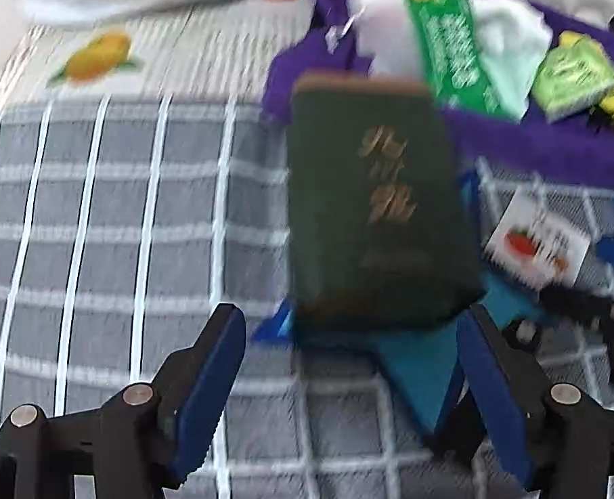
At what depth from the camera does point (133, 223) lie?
0.22 m

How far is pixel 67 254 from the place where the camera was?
0.21 m

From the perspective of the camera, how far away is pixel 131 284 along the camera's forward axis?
0.676 ft

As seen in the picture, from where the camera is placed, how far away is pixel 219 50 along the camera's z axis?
297 mm

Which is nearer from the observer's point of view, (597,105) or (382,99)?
(382,99)

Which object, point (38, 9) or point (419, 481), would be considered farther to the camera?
point (38, 9)

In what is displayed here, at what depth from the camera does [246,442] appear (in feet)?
0.57

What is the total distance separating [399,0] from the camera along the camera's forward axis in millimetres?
275

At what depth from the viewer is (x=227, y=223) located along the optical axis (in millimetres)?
217

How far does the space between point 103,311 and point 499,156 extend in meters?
0.26

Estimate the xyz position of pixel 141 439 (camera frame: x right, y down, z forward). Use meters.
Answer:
(-0.032, 0.036, 0.069)

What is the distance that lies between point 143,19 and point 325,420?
0.35 m

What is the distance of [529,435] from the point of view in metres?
0.07

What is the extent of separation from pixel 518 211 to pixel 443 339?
101 millimetres

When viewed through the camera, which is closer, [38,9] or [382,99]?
[382,99]

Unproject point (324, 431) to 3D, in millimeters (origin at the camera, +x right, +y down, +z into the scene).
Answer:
(7, 85, 182)

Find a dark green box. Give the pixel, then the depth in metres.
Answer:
(379, 196), 0.169 metres

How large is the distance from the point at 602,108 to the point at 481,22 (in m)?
0.12
